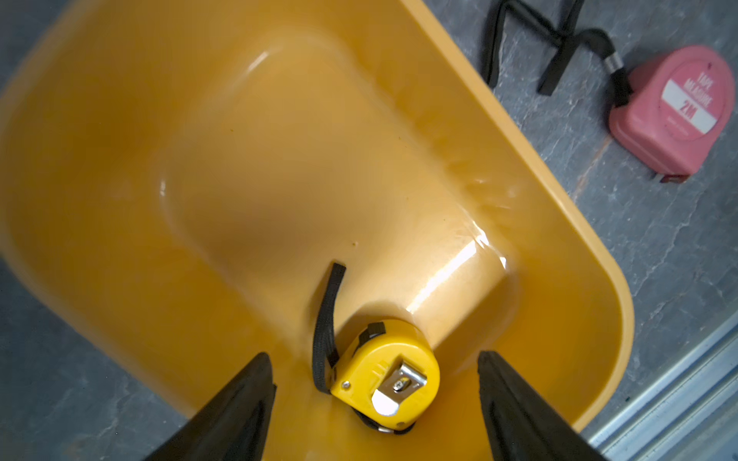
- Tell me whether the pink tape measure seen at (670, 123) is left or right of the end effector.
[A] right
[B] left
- A
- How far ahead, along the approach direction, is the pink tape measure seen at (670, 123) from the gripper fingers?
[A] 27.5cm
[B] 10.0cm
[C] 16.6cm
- B
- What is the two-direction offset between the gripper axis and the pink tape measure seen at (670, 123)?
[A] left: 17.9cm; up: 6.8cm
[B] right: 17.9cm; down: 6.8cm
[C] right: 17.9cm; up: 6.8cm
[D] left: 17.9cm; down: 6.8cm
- C
